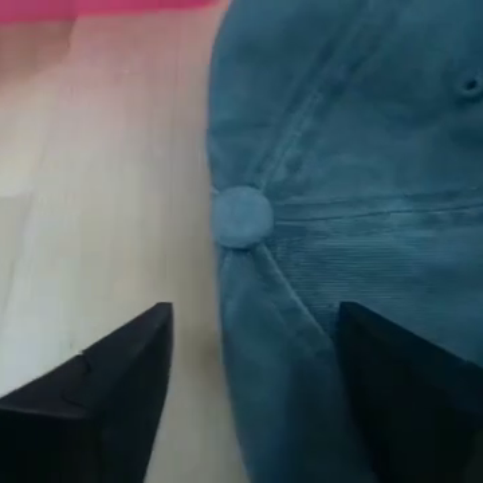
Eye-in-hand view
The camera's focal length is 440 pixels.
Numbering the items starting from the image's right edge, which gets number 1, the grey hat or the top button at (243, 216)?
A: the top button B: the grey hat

B

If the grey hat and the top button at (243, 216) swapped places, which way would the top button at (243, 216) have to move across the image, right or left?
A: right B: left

A

